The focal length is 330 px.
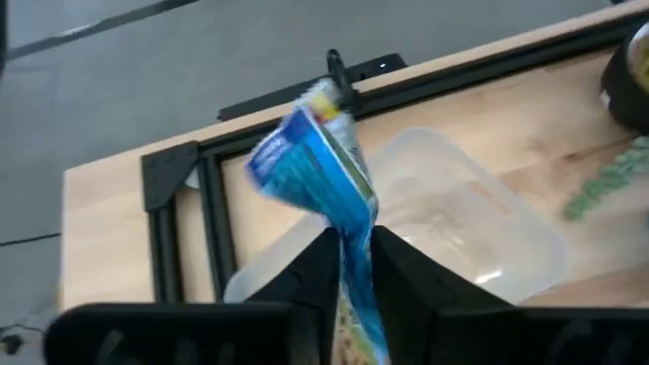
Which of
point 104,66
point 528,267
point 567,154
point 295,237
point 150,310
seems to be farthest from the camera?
point 104,66

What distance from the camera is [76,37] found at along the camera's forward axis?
1.470 m

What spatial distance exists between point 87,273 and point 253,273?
0.210m

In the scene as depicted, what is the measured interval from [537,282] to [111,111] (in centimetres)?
151.9

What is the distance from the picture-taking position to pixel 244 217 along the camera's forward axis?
323 millimetres

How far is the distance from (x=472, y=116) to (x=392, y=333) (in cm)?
29.6

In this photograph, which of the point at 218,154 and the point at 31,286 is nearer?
the point at 218,154

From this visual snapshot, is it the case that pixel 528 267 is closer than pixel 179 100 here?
Yes

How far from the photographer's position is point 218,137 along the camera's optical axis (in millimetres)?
336

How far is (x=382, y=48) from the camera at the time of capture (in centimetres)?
126.1

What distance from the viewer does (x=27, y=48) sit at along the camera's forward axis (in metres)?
1.486

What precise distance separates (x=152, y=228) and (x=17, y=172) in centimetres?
142.5

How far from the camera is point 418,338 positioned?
0.066 meters

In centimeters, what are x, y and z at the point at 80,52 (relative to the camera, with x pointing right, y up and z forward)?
(-108.8, 59.0, 143.6)

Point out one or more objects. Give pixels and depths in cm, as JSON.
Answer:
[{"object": "bright blue granola bar", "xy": [309, 162], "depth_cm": 9.1}]

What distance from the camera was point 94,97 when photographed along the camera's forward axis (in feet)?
4.404

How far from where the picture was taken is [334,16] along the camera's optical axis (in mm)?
1341

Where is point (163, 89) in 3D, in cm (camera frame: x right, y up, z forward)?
(-65.3, 38.4, 130.7)
